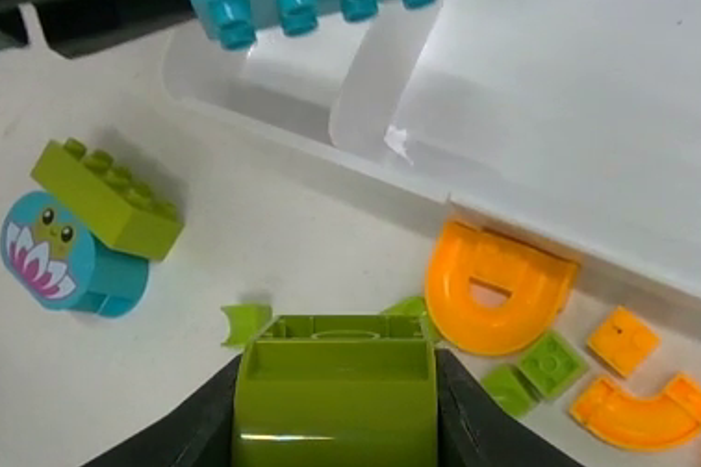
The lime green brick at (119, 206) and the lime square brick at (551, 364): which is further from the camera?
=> the lime green brick
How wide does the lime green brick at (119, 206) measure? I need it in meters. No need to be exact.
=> 0.03 m
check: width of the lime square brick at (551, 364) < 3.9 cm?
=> yes
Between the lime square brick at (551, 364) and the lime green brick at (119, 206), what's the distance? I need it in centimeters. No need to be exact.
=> 18 cm
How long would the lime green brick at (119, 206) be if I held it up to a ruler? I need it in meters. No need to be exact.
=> 0.07 m
